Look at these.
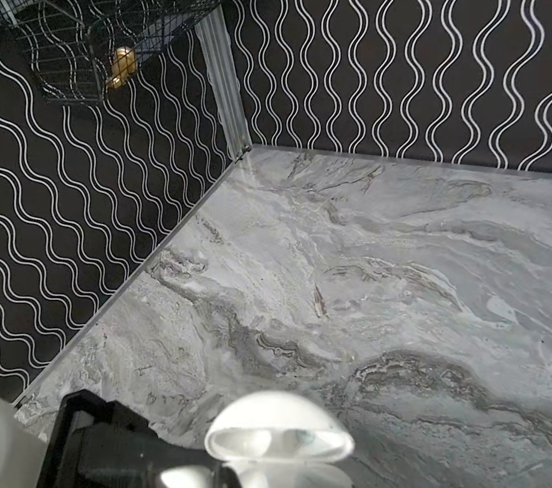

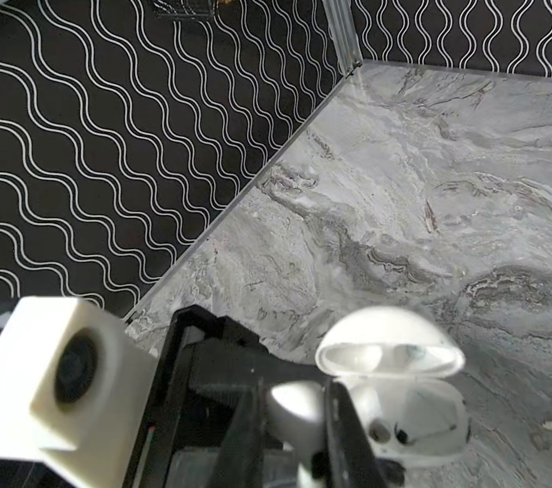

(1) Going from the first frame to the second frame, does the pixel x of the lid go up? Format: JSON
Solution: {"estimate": "yes"}
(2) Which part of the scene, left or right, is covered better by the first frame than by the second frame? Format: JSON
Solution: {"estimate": "right"}
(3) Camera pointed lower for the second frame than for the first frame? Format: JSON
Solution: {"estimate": "yes"}
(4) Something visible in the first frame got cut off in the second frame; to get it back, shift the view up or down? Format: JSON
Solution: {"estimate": "up"}
